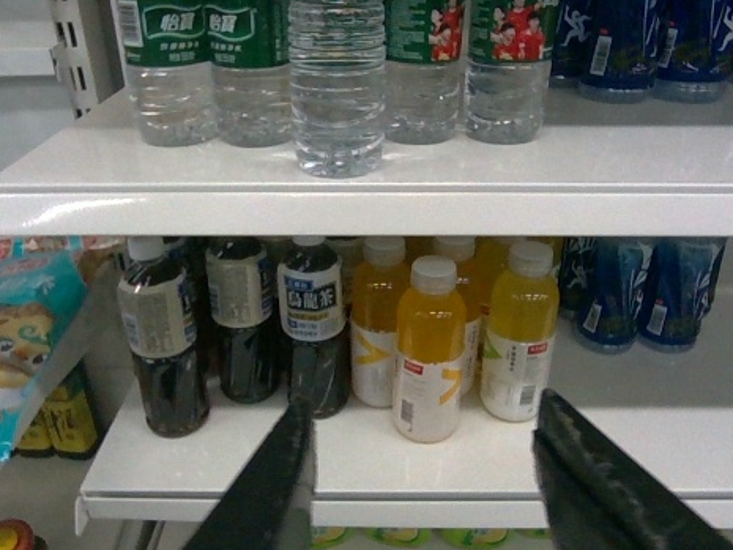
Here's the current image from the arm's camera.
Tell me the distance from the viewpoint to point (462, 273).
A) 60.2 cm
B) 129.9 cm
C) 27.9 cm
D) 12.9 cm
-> A)
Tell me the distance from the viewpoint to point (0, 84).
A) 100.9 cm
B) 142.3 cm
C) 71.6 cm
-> C)
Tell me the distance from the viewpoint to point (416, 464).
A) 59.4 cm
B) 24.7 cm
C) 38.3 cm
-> A)
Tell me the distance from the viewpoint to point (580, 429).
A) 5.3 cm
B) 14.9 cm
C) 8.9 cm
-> C)
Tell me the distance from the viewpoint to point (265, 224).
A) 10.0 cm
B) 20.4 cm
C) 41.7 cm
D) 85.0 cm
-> C)
